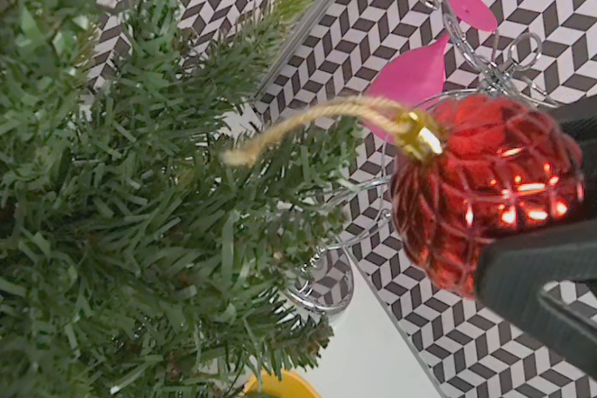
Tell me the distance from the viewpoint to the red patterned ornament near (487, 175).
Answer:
15.2 centimetres.
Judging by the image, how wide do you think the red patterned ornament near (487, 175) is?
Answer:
5.1 centimetres.
